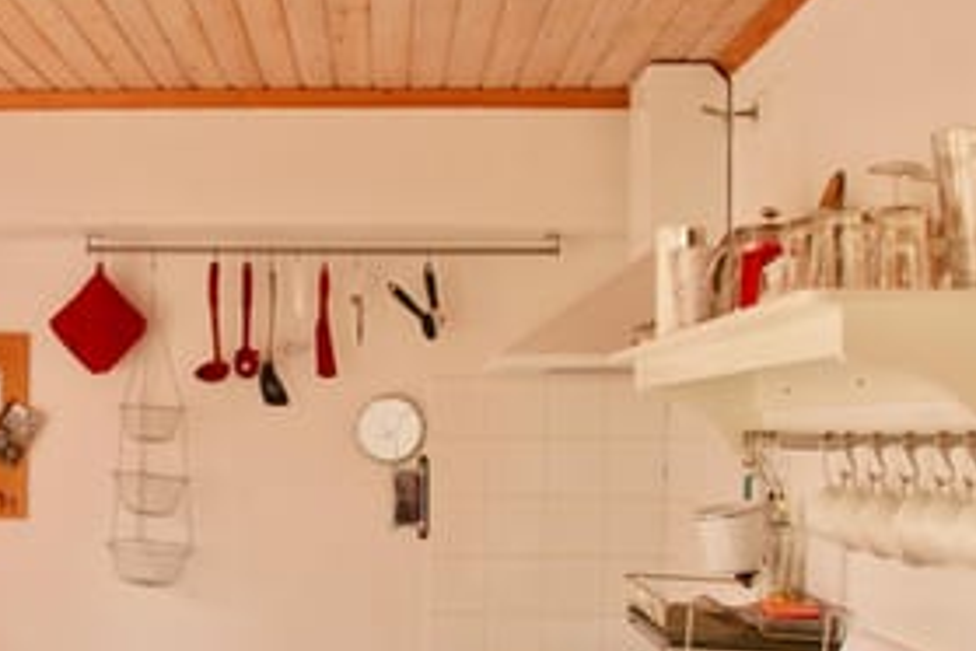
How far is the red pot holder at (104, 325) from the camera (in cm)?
325.8
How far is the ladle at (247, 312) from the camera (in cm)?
327.9
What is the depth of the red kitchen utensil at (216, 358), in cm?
328.7
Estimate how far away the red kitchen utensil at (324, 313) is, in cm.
324.2
